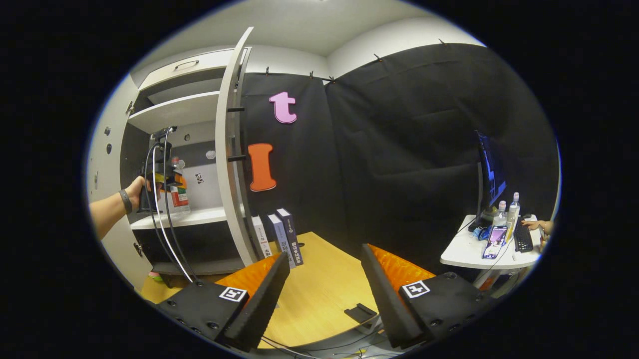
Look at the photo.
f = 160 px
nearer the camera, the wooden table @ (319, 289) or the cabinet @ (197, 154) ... wooden table
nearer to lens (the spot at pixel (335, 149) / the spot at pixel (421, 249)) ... spot at pixel (421, 249)
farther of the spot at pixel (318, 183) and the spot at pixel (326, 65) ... spot at pixel (326, 65)
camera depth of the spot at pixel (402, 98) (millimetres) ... 739
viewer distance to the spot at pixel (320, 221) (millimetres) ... 1115
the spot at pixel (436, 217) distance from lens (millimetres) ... 718
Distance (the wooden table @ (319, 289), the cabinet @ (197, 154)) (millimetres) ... 853
